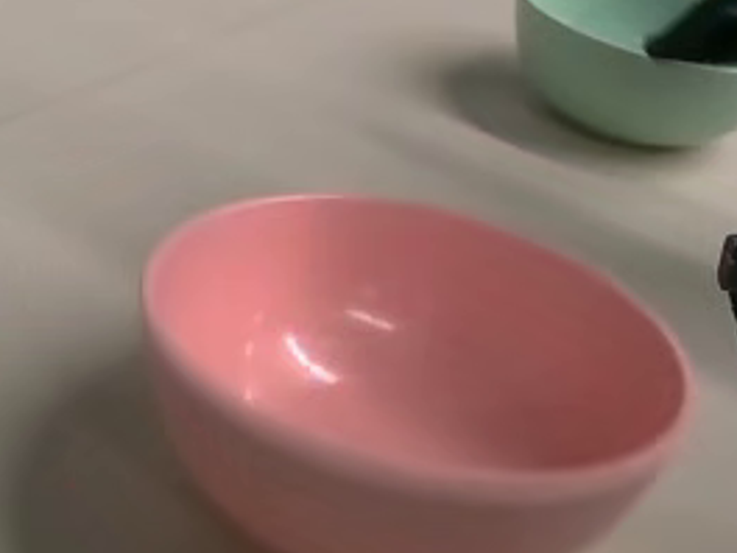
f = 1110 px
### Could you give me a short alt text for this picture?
Pink and green bowls on a pale surface

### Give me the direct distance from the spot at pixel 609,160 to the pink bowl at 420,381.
0.214 metres

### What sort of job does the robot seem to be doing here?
Probably handling bowls

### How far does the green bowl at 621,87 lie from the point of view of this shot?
0.478 metres

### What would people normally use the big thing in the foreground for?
It is normally used for holding or serving food.

